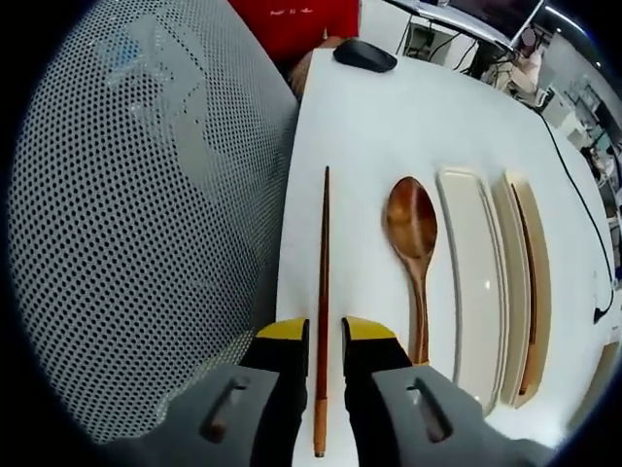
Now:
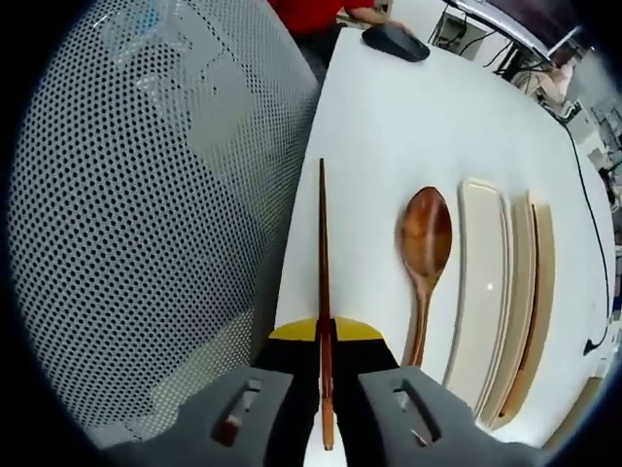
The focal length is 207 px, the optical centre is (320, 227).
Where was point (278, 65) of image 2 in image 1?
[260, 84]
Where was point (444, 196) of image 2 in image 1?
[423, 184]
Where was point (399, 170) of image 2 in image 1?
[378, 168]
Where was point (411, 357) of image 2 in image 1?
[417, 341]
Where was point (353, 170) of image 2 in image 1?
[335, 172]
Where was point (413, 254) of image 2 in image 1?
[402, 239]
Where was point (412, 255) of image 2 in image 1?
[401, 240]
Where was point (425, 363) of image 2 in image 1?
[433, 346]
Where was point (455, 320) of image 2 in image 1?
[455, 299]
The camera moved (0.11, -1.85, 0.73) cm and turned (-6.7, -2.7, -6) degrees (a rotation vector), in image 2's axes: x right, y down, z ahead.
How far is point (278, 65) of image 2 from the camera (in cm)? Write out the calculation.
Same point in image 1: (260, 84)
Lens distortion: too large to triangulate
Depth by eye ~ 12.2 cm
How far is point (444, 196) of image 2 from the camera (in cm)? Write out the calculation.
Same point in image 1: (423, 184)
Lens distortion: too large to triangulate
Depth by eye ~ 14.1 cm
